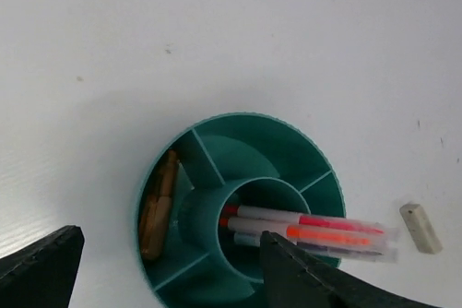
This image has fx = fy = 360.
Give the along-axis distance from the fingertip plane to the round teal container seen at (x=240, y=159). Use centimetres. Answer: About 14.0 centimetres.
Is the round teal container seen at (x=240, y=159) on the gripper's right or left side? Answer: Right.
